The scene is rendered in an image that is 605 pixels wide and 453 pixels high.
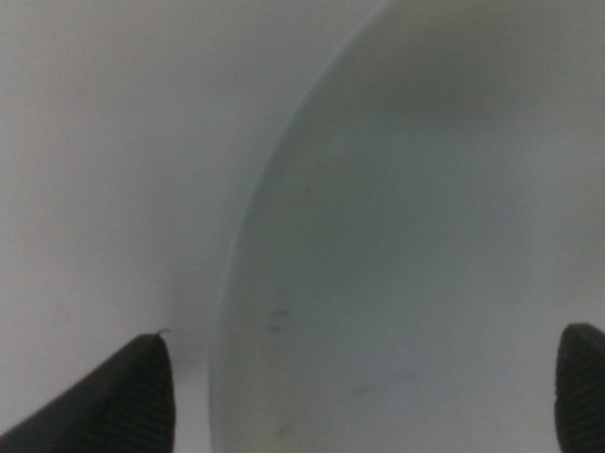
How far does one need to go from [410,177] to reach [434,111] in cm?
1.5

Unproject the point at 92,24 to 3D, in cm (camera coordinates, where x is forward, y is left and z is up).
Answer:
(12.4, 4.0, 3.9)

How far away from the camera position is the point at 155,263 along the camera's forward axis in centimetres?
13.2

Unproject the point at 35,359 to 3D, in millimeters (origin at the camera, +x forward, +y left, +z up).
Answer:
(132, 53, -27)

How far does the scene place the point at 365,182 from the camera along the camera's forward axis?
13.2 centimetres

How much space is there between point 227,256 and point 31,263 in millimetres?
38

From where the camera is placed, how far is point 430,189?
0.439 feet

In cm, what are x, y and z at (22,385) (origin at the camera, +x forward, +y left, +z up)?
(13.2, 5.6, -3.2)

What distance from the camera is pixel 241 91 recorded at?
0.128 meters

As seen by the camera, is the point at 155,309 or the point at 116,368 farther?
the point at 155,309

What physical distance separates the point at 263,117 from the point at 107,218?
3.7 centimetres

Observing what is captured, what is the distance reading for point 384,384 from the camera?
139 millimetres

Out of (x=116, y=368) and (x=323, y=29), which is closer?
(x=116, y=368)

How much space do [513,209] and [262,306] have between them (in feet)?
0.194

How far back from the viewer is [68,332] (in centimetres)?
13.2

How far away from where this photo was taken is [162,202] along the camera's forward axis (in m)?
0.130

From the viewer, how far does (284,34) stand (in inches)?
4.99

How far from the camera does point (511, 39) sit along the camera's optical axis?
0.131 m

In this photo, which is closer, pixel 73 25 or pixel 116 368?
pixel 116 368

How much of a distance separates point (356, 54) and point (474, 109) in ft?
0.092

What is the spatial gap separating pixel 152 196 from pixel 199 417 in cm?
4.8
